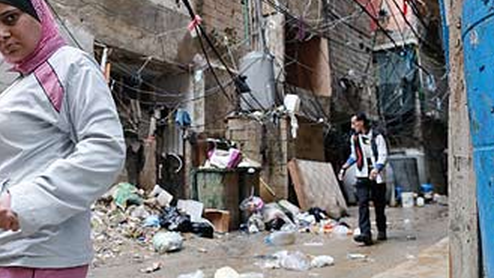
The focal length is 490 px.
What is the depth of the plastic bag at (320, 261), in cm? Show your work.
Edges: (310, 261), (334, 261)
Real size ≈ 23.2 cm
Size in the image = 334 - 310 = 24 px
Depth = focal length × real size / size in the image = 490 × 23.2 / 24 = 473.7 cm
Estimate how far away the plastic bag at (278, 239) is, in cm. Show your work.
Edges: (265, 238), (296, 238)
Real size ≈ 36.8 cm
Size in the image = 296 - 265 = 31 px
Depth = focal length × real size / size in the image = 490 × 36.8 / 31 = 581.7 cm
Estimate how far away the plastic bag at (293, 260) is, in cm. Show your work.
Edges: (275, 260), (309, 262)
Real size ≈ 31.8 cm
Size in the image = √((309 - 275)² + (262 - 260)²) = 34 px
Depth = focal length × real size / size in the image = 490 × 31.8 / 34 = 458.3 cm
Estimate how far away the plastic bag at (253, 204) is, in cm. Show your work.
Edges: (240, 204), (264, 204)
Real size ≈ 35.8 cm
Size in the image = 264 - 240 = 24 px
Depth = focal length × real size / size in the image = 490 × 35.8 / 24 = 730.9 cm
